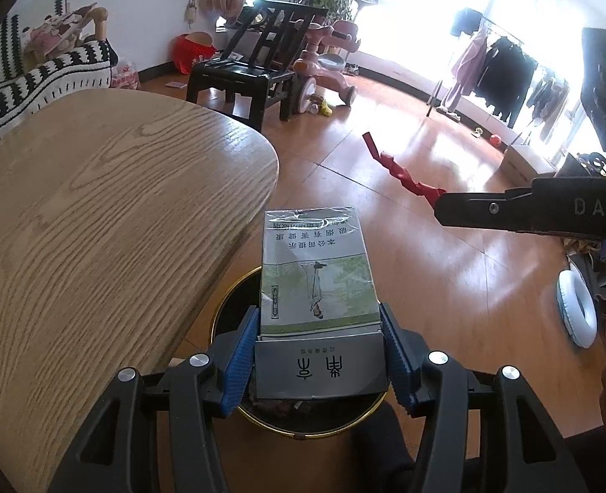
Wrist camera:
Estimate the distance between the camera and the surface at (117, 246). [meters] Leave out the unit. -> 0.124
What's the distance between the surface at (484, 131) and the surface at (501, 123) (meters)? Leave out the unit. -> 0.253
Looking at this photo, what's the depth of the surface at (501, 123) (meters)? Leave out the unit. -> 2.025
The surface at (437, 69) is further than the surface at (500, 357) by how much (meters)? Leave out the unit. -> 1.460
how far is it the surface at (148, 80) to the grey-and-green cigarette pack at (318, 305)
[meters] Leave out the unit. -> 2.193
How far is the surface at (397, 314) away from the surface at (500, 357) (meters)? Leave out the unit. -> 0.438
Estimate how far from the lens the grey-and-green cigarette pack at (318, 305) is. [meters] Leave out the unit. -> 0.117
